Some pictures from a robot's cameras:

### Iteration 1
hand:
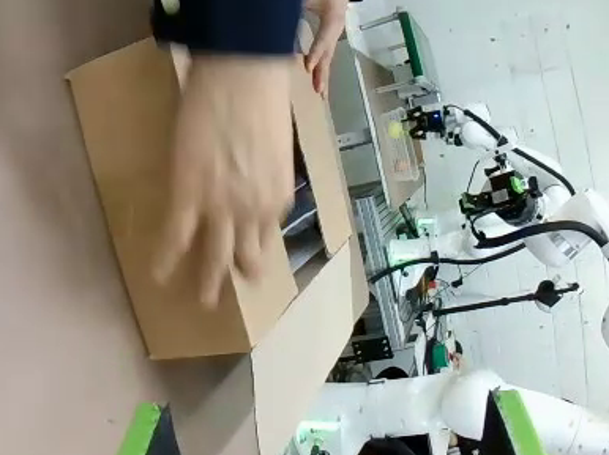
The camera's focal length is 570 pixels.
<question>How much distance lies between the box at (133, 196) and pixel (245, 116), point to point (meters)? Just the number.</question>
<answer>0.13</answer>
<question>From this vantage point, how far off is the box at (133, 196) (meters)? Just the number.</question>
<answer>0.43</answer>
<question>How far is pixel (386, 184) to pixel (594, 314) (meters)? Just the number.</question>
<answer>2.01</answer>
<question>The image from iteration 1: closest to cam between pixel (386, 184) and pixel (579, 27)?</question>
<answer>pixel (386, 184)</answer>

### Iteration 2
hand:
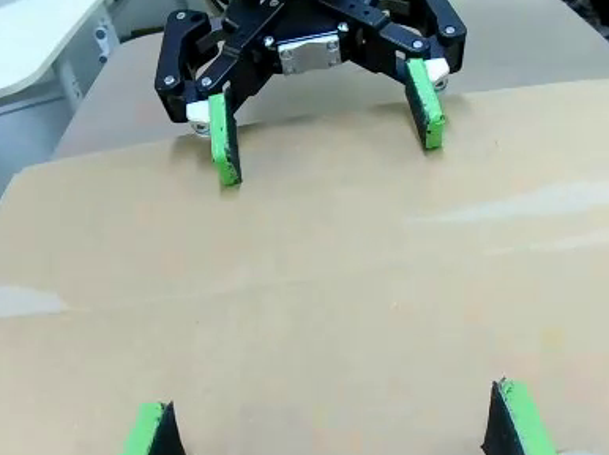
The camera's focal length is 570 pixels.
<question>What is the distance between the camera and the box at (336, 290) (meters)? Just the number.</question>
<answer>0.19</answer>
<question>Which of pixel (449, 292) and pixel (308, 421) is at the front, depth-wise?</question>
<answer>pixel (308, 421)</answer>
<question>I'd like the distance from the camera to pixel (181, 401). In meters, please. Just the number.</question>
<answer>0.16</answer>
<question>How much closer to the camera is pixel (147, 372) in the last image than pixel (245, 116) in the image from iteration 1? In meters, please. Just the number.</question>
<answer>0.19</answer>

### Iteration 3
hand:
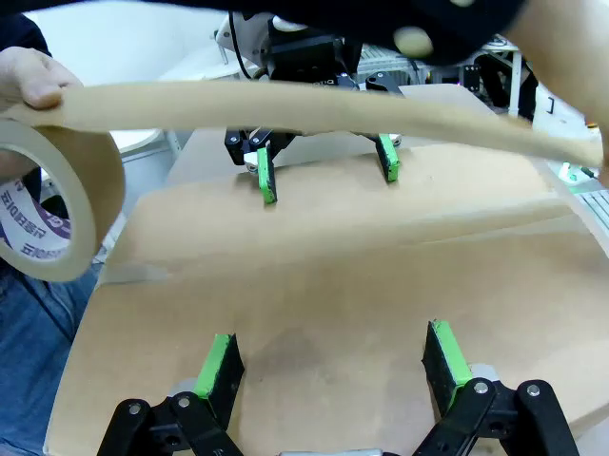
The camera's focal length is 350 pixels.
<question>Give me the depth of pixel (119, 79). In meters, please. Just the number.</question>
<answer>1.61</answer>
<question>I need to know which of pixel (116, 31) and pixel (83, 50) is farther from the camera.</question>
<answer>pixel (116, 31)</answer>
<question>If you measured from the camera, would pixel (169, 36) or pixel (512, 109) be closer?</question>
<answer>pixel (512, 109)</answer>

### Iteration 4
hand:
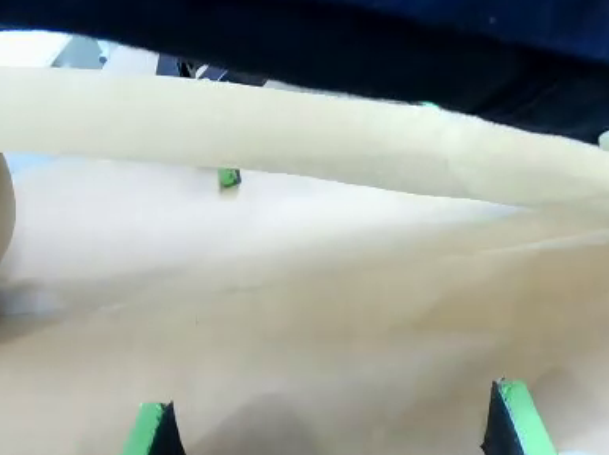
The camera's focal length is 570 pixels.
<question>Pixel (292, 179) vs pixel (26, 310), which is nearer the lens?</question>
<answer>pixel (26, 310)</answer>
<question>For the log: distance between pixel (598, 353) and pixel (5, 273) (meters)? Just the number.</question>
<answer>0.40</answer>
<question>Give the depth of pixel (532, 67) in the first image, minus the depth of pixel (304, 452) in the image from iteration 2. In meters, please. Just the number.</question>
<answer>2.90</answer>
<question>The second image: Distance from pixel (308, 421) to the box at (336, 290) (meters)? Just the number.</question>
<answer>0.06</answer>

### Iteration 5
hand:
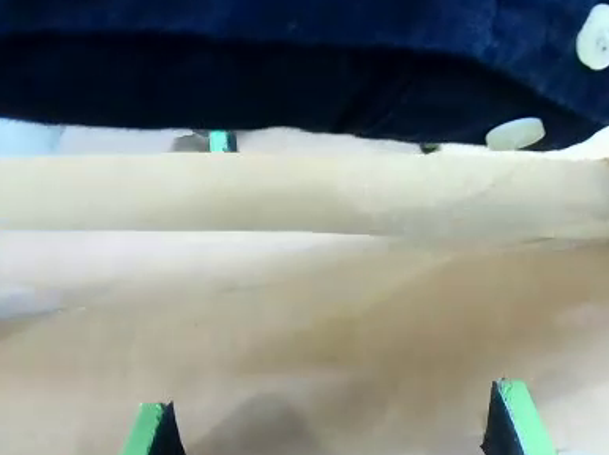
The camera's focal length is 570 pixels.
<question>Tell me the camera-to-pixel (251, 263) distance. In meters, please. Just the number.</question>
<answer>0.36</answer>
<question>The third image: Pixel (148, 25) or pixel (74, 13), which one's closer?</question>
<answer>pixel (74, 13)</answer>
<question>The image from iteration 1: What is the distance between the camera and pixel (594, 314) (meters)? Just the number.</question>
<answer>3.24</answer>
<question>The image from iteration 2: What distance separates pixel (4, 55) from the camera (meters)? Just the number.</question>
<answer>0.85</answer>
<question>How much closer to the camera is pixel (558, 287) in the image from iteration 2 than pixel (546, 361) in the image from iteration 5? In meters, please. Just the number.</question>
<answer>0.10</answer>
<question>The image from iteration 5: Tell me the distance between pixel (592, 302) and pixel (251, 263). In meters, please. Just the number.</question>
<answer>0.21</answer>
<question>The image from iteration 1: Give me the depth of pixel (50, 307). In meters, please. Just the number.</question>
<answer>0.37</answer>
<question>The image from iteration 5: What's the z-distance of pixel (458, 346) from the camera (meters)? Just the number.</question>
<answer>0.29</answer>
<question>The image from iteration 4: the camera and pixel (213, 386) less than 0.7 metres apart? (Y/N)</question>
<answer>Y</answer>
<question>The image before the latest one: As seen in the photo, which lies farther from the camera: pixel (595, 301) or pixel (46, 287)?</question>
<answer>pixel (46, 287)</answer>
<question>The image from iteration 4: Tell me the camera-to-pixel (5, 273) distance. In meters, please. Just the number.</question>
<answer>0.39</answer>
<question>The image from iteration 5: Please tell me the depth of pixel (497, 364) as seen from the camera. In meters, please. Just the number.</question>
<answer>0.28</answer>
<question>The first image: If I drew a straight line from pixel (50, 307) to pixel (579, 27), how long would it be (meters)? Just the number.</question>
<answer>3.30</answer>
